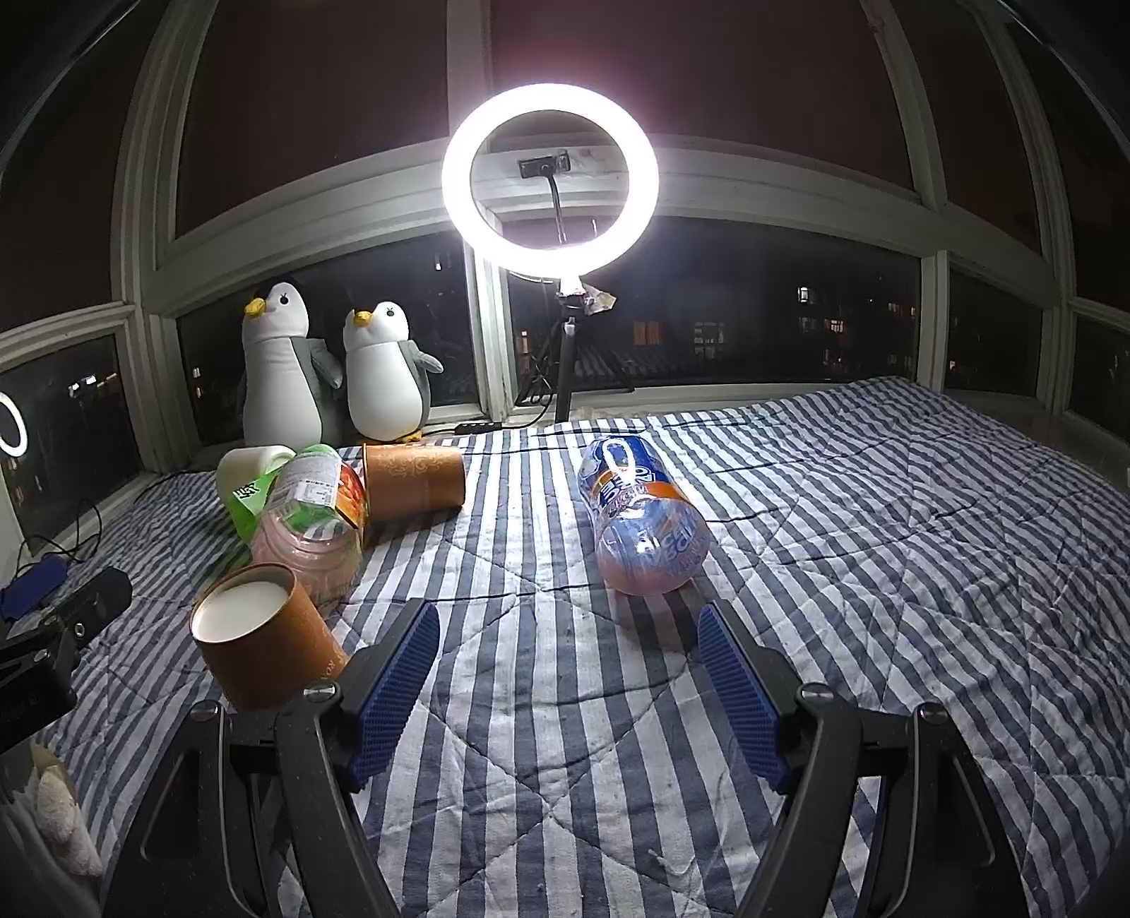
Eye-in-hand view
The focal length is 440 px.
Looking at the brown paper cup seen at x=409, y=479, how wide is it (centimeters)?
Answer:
About 5.8 cm, judging by the image.
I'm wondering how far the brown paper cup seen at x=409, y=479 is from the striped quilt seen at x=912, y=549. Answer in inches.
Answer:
Roughly 15.6 in.
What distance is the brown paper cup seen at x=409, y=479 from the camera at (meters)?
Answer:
Looks like 0.336 m.
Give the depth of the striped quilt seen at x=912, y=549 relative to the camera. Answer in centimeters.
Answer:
That's 24.5 cm.
